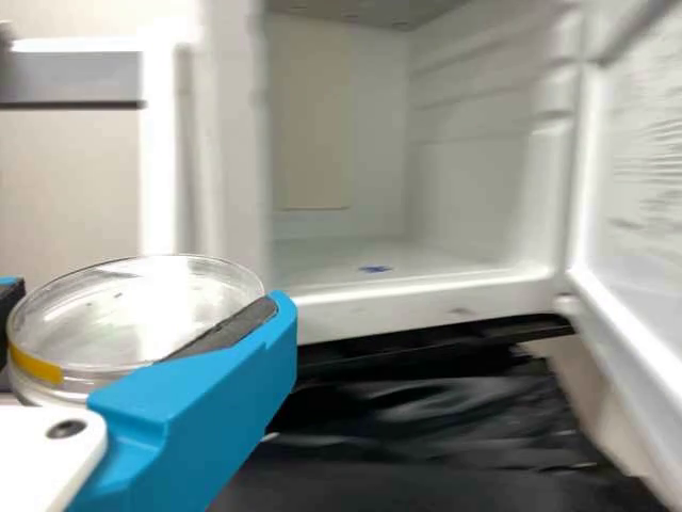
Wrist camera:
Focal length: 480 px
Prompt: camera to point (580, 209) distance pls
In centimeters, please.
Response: Roughly 38.5 cm from the viewpoint.

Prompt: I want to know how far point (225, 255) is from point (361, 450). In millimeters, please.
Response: Close to 151 mm.

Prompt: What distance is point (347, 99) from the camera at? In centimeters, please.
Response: Somewhere near 58.7 cm.

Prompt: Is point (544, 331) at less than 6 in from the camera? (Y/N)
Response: N

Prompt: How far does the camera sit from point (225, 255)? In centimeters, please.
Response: 31.8 cm, roughly.

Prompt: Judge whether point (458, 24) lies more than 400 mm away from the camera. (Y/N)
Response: Y

